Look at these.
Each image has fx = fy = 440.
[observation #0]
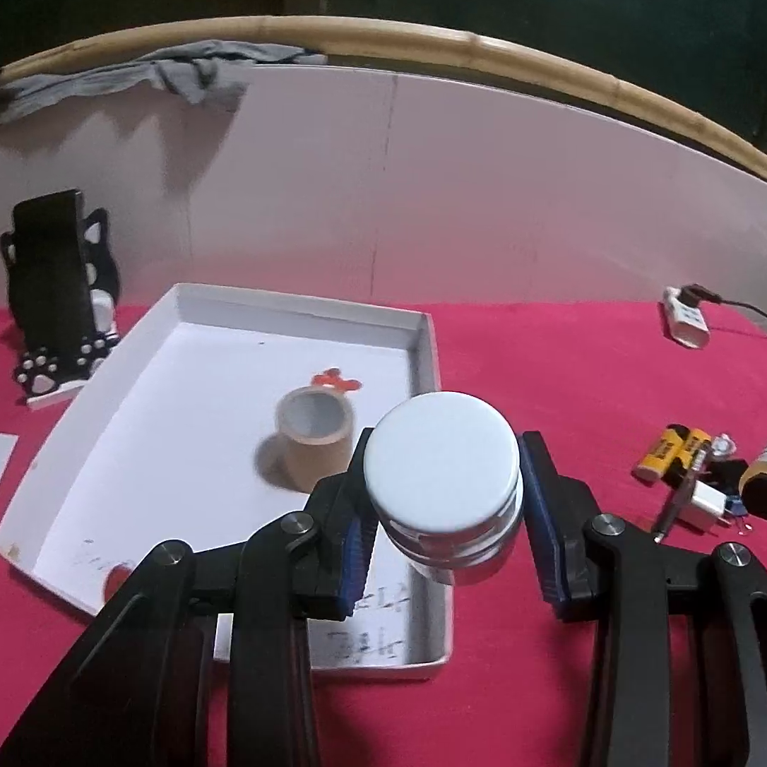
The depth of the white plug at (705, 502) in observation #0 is 0.260 m.
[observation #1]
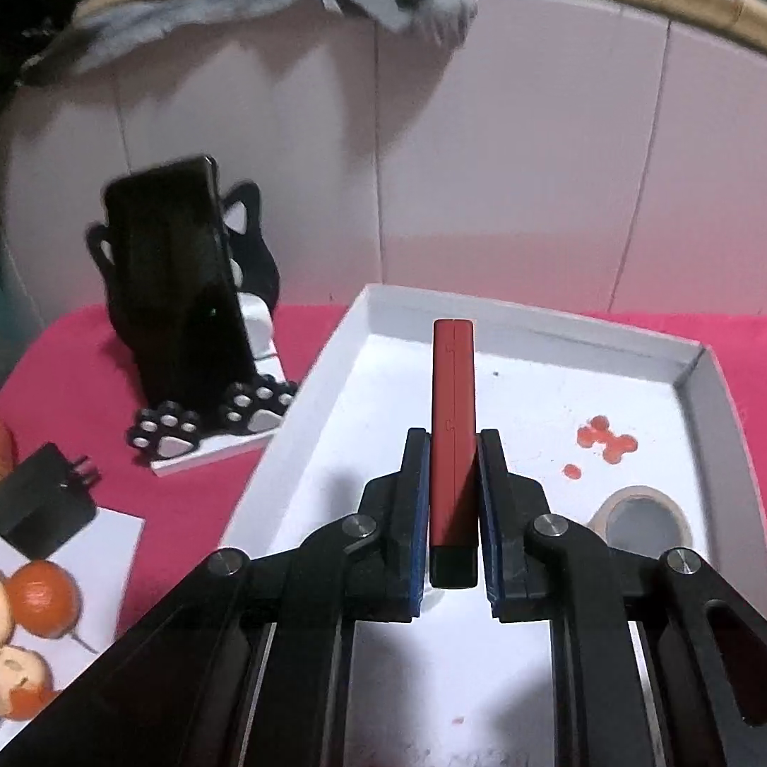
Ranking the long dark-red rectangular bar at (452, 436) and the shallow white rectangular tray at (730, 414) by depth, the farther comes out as the shallow white rectangular tray.
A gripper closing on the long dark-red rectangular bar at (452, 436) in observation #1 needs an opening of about 0.012 m.
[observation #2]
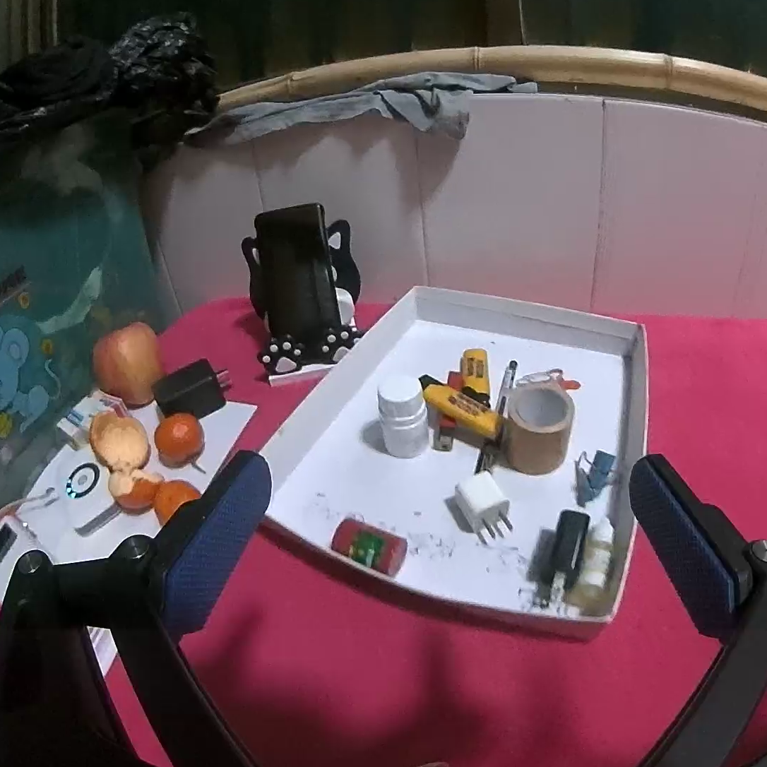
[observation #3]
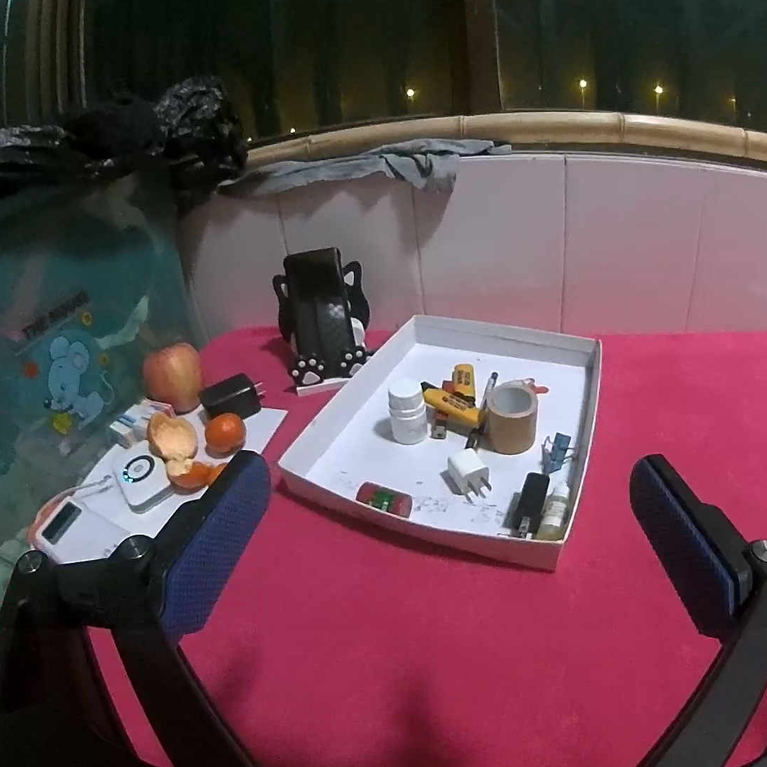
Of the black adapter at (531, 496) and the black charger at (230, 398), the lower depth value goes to the black adapter.
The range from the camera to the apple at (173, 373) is 0.438 m.
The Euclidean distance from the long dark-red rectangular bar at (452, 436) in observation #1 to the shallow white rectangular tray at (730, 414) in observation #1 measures 0.209 m.
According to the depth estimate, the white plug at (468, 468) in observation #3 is 0.355 m from the camera.
